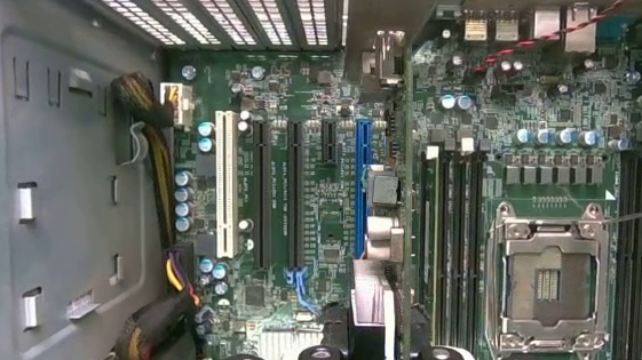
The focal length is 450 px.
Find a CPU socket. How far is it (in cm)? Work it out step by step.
Pixel: (547, 280)
Opposite edges: (545, 353), (548, 220)
Span in the image = √((548 - 545)² + (353 - 220)²) = 133 px
Actual span ≈ 8.4 cm
Distance = focal length · actual span / span in the image = 450 · 8.4 / 133 = 28.4 cm
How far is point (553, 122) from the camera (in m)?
0.275
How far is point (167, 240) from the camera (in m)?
0.271
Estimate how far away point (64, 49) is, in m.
0.176
